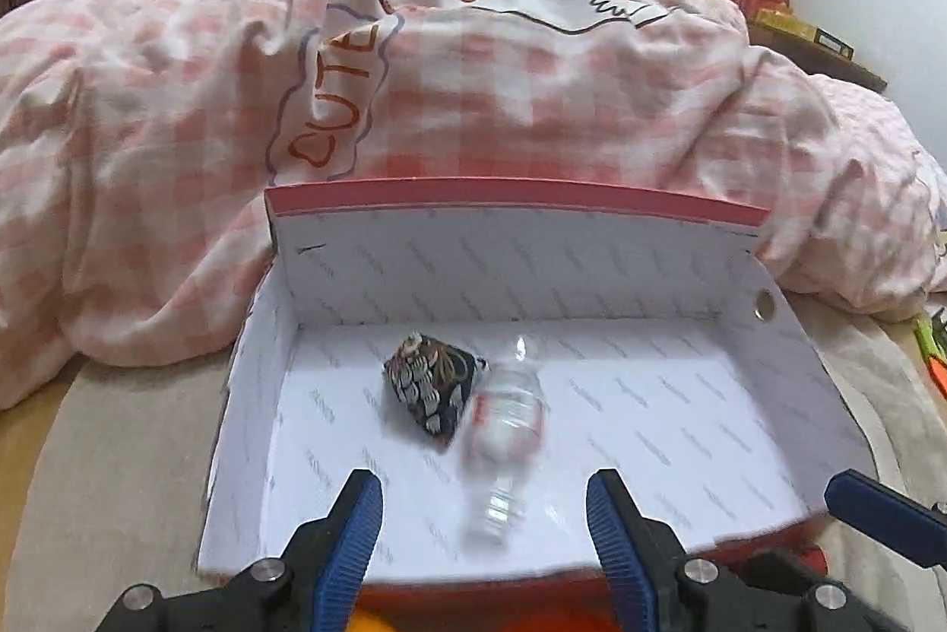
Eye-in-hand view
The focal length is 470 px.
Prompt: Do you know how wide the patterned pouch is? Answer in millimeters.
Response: 41 mm.

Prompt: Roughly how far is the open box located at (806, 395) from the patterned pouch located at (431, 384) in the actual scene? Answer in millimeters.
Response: 195 mm.

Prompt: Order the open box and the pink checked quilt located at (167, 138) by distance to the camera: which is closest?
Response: The pink checked quilt.

